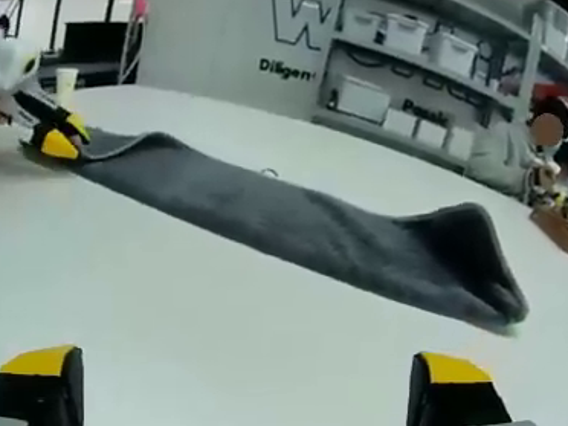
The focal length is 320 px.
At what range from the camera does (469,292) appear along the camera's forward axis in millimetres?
305

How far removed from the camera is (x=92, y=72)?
7.547 ft

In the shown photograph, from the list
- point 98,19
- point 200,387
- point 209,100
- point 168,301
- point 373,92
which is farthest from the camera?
point 98,19

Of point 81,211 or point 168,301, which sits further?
point 81,211

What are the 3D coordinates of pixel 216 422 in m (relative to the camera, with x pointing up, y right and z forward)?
(-0.112, -0.032, 0.143)

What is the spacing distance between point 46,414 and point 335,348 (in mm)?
194

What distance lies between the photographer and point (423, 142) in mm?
2243

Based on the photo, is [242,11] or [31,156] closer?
[31,156]

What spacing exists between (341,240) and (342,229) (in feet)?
0.087

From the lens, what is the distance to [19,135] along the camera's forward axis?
0.411m

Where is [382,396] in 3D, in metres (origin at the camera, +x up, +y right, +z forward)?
(-0.122, 0.070, 0.185)

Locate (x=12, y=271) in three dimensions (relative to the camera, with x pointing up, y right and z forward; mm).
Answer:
(-46, -202, 178)

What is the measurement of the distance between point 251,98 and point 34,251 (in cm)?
276.3

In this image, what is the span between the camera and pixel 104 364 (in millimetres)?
150

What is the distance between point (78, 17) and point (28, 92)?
434.7 cm

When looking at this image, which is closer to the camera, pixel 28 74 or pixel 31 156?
pixel 28 74

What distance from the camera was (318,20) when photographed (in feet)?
7.874

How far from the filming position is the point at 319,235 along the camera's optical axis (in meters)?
0.345

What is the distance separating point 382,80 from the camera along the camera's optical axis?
250.7cm

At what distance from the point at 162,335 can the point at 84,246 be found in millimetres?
115

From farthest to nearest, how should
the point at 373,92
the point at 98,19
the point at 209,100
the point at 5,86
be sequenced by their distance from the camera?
the point at 98,19 > the point at 373,92 > the point at 209,100 > the point at 5,86

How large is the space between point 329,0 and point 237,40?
89.3cm

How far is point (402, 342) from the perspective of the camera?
9.38 inches
